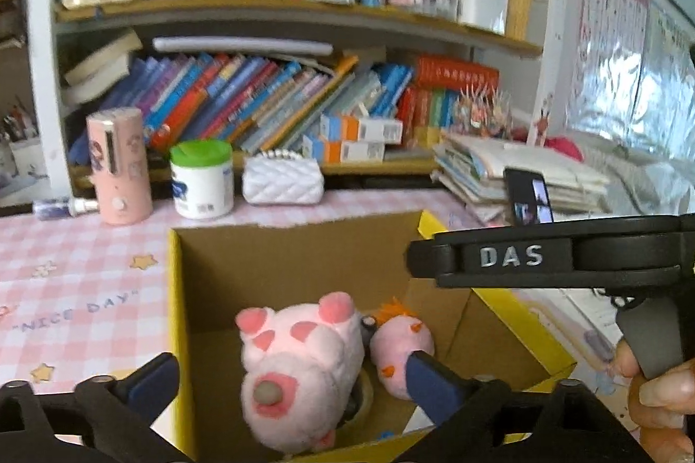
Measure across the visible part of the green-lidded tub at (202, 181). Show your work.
Actual size ≈ 8.9 cm
Opposite edges: (172, 181), (234, 177)
Size in the image = √((234 - 172)² + (181 - 177)²) = 62 px
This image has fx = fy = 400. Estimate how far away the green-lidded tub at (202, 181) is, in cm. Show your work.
Depth = focal length × actual size / size in the image = 400 × 8.9 / 62 = 57.4 cm
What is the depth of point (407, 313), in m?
0.342
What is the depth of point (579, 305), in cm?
42.5
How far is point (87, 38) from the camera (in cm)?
54.4
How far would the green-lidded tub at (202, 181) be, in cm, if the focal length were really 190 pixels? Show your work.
Depth = focal length × actual size / size in the image = 190 × 8.9 / 62 = 27.3 cm
